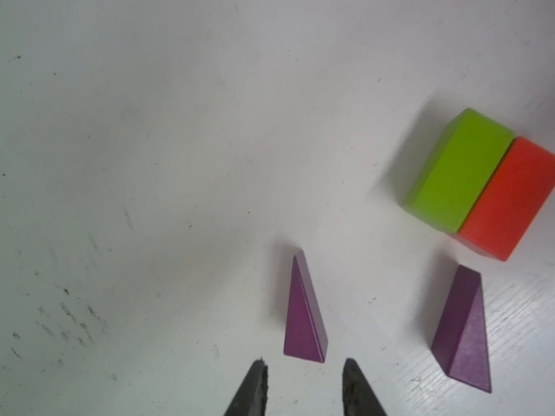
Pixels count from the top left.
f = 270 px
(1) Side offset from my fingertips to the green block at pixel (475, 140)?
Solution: About 0.094 m right.
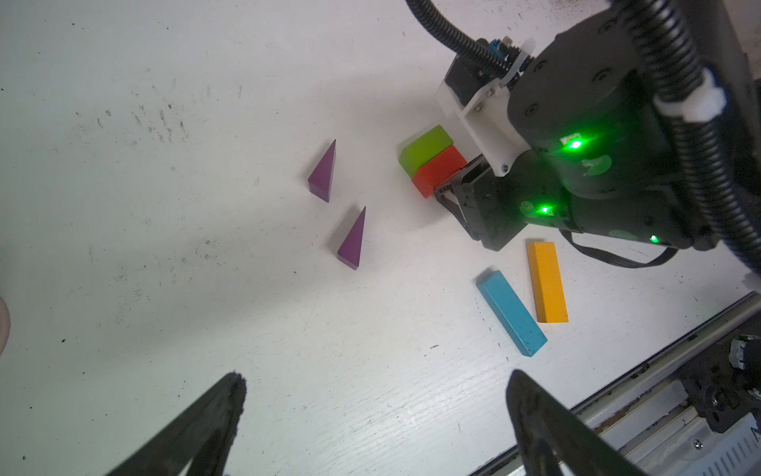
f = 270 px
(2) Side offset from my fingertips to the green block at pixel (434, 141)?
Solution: About 0.072 m right.
